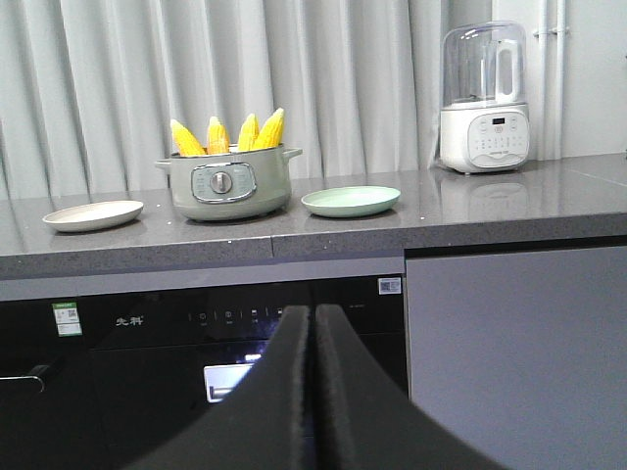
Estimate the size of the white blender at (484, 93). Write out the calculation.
True size ≈ 36.5 cm
Edges: (484, 23), (484, 171)
Apparent size = 171 − 23 = 148 px
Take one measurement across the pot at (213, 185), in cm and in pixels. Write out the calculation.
True size ≈ 23.7 cm
Edges: (171, 191), (288, 175)
Apparent size = √((288 − 171)² + (191 − 175)²) = 118 px
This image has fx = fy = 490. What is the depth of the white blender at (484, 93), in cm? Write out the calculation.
Distance = focal length × true size / apparent size = 490 × 36.5 / 148 = 120.8 cm
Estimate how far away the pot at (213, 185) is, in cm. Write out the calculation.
Distance = focal length × true size / apparent size = 490 × 23.7 / 118 = 98.4 cm
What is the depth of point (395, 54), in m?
1.37
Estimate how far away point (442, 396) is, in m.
0.92
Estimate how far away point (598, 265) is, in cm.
83.6
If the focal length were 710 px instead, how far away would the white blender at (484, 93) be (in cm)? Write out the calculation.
Distance = focal length × true size / apparent size = 710 × 36.5 / 148 = 175.1 cm
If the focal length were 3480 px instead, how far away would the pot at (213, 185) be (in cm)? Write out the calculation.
Distance = focal length × true size / apparent size = 3480 × 23.7 / 118 = 698.9 cm
